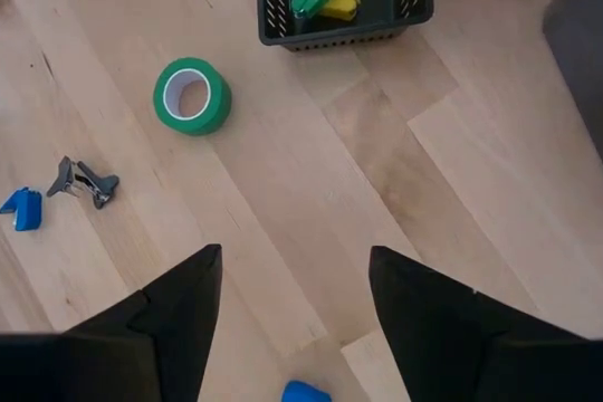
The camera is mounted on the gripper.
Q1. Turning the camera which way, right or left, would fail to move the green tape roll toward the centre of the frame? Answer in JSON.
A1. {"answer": "right"}

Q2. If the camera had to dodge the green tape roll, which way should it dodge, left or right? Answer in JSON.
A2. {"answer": "right"}

